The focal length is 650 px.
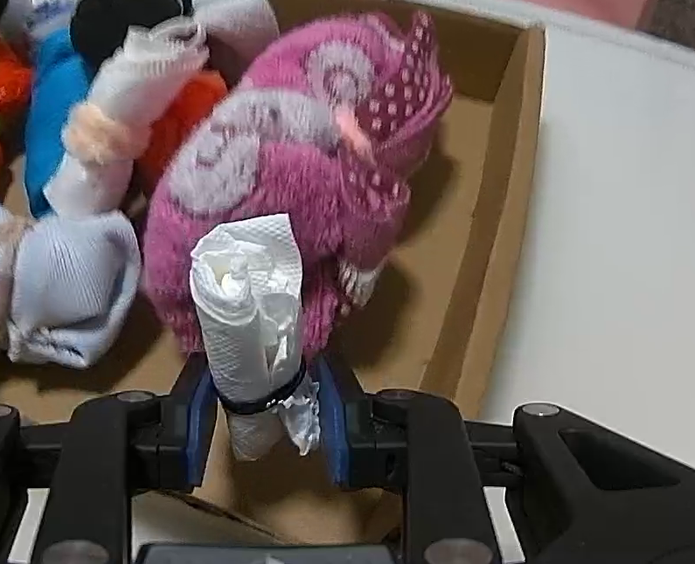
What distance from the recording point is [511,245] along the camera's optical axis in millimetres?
179

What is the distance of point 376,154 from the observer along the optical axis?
0.190 meters

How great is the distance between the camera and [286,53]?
0.201 meters

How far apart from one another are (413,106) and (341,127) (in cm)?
4.2

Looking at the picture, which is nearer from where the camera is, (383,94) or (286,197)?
(286,197)

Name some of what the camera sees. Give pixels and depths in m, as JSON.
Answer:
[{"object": "white tissue roll", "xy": [248, 305], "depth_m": 0.114}]

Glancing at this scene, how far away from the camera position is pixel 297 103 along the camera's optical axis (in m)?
0.163

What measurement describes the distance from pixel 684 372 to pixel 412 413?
6.20 inches

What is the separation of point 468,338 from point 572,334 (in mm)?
75

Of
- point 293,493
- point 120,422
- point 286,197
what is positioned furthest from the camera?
point 293,493

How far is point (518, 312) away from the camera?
0.735ft

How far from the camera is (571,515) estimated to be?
67 mm

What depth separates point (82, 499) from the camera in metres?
0.068

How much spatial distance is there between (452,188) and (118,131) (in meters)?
0.132

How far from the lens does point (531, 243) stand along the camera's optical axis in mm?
243

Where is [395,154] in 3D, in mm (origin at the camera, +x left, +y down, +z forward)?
(-15, -39, 199)

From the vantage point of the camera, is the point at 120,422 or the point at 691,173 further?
the point at 691,173

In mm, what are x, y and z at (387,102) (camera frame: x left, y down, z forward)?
(-13, -57, 202)
